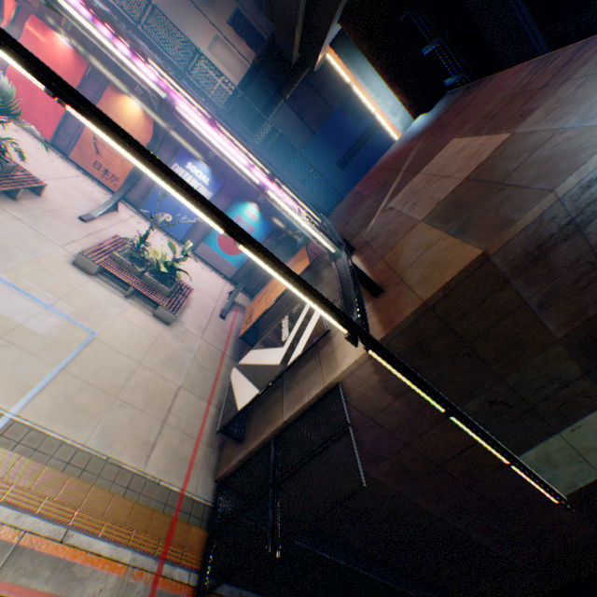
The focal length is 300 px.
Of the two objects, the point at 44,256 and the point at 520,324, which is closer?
the point at 520,324

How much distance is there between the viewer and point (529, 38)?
35.3 feet

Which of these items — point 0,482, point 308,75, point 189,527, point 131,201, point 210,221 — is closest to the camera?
point 210,221

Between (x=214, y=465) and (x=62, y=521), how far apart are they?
3790mm

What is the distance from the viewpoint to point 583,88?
6.63 meters

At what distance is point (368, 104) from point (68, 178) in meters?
18.1

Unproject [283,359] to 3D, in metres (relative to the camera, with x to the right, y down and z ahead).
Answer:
(-0.41, 1.61, 7.86)

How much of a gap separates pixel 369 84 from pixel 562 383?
751 inches

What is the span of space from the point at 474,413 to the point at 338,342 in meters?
4.03

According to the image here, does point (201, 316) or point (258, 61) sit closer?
point (201, 316)

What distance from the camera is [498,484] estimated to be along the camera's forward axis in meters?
9.27

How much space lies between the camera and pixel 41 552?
17.4 feet

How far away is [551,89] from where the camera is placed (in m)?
7.58

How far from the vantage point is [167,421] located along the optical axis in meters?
8.83

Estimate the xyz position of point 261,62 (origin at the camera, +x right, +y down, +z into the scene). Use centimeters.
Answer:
(-266, -1708, 2156)

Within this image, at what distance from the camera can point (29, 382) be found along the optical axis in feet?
23.0

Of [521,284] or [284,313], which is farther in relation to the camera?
[284,313]

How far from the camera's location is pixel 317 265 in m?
13.3

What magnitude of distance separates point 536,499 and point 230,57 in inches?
1587

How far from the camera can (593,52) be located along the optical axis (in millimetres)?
7160

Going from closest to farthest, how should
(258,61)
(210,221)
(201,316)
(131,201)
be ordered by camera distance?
1. (210,221)
2. (201,316)
3. (131,201)
4. (258,61)

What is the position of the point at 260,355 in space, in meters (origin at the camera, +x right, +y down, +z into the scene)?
(-1.18, 1.79, 9.30)

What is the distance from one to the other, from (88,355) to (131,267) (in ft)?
13.6
